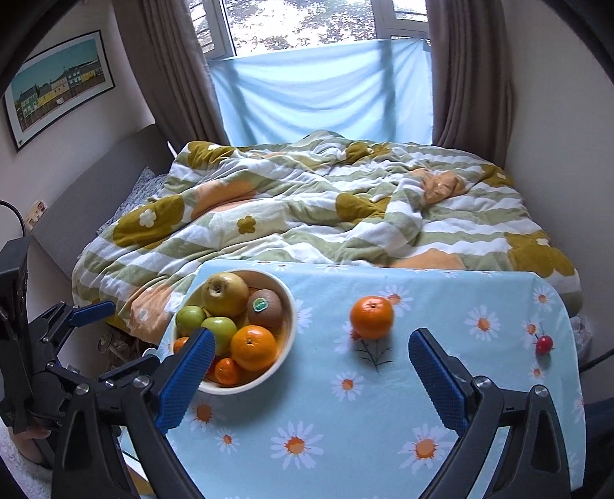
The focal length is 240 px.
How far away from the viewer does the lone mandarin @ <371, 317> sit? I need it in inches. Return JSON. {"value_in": 10.8}
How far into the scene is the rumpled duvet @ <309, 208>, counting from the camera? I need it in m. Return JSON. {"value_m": 0.774}
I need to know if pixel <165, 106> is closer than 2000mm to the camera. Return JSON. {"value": true}
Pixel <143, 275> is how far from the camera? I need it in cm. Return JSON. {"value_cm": 71.1}
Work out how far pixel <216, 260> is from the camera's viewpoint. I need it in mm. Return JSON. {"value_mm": 475}
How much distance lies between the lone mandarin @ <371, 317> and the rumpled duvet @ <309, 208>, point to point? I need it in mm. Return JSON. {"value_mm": 548}
